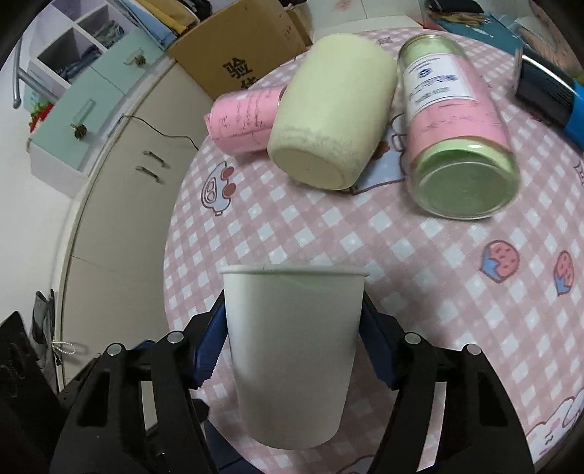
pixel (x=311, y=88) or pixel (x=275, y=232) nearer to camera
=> Between pixel (x=275, y=232) and pixel (x=311, y=88), the nearer to the camera turns out to be pixel (x=311, y=88).
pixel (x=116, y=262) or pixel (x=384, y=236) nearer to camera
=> Between pixel (x=384, y=236) and pixel (x=116, y=262), the nearer to the camera turns out to be pixel (x=384, y=236).
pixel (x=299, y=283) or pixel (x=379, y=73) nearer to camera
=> Between pixel (x=379, y=73) and pixel (x=299, y=283), the nearer to the camera turns out to be pixel (x=299, y=283).
